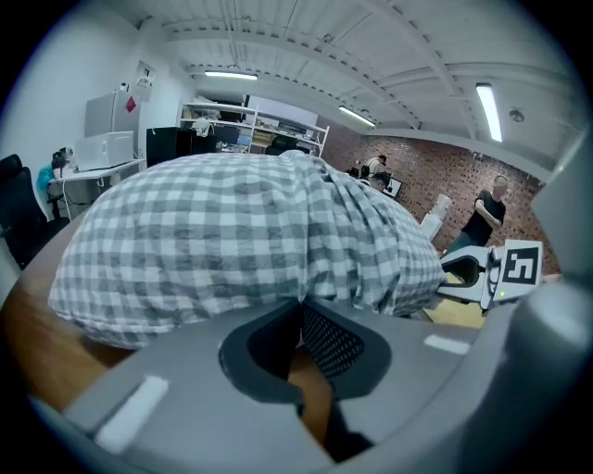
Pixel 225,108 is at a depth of 8.2 feet.
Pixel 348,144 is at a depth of 15.6 feet.
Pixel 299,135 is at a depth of 10.4 feet.
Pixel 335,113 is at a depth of 11.2 feet.
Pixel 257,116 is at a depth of 8.6 feet.
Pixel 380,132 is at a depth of 11.6 feet.
